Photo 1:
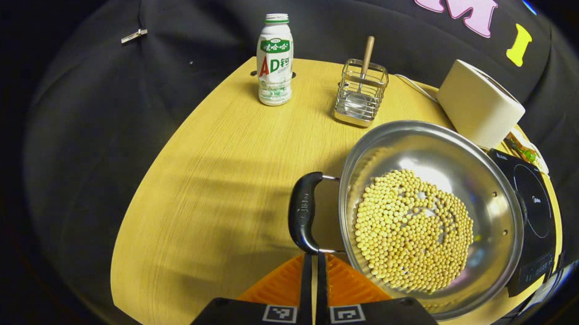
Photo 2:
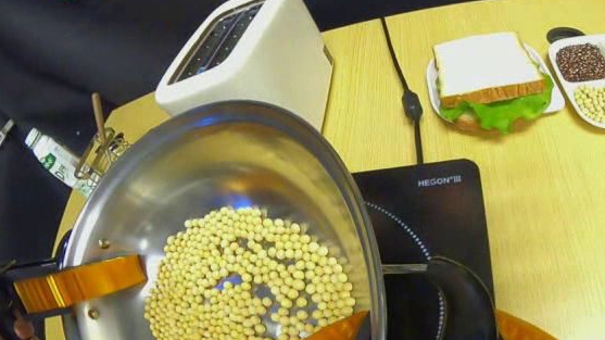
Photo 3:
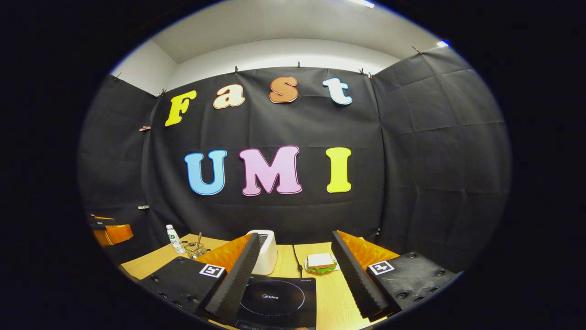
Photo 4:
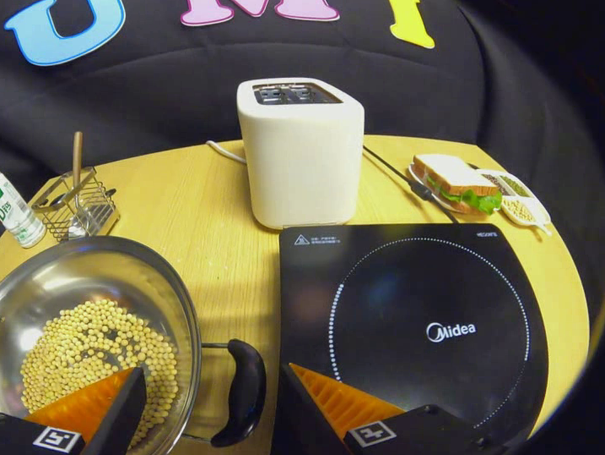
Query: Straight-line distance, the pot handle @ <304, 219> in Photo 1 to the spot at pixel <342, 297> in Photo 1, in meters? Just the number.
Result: 0.072
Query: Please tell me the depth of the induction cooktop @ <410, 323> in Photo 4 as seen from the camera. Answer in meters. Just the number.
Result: 0.195
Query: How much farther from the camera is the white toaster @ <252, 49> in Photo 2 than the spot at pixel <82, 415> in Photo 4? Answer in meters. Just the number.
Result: 0.256
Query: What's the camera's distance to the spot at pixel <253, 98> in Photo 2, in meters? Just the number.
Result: 0.328
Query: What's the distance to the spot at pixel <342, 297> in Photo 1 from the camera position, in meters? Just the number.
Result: 0.076
